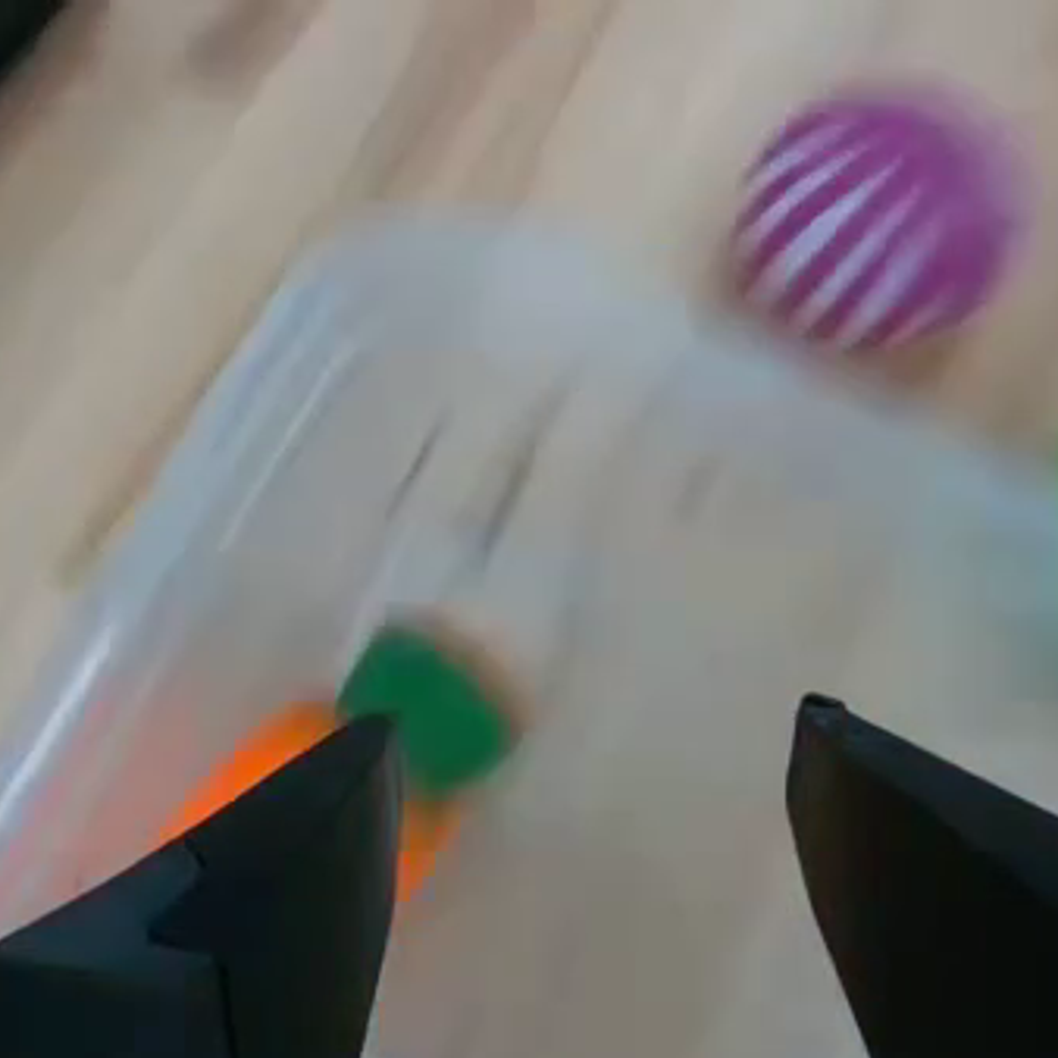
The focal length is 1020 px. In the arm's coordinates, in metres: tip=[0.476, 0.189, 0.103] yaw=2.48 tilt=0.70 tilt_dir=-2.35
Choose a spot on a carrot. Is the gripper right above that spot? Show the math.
Carrot: pixel (436, 705)
Where the gripper would land: (501, 833)
Offset right in the image ≈ -0.014 m
Offset up in the image ≈ 0.017 m
Image right, in the arm's axes = (cos(yaw), sin(yaw)) = (cos(2.48), sin(2.48)) = (-0.789, 0.614)
Image up, in the arm's axes = (-sin(yaw), cos(yaw)) = (-0.614, -0.789)
Move = offset right × image right + offset up × image up = -0.014 × (-0.789, 0.614) + 0.017 × (-0.614, -0.789) = (0.001, -0.022) m
Goal = tip + move = (0.476, 0.189) + (0.001, -0.022) = (0.477, 0.167) m
Length of the move = √(0.001² + (-0.022)²) = 0.022 m
Lined up (within 0.02 m)? 0.022 ≥ 0.02, so no
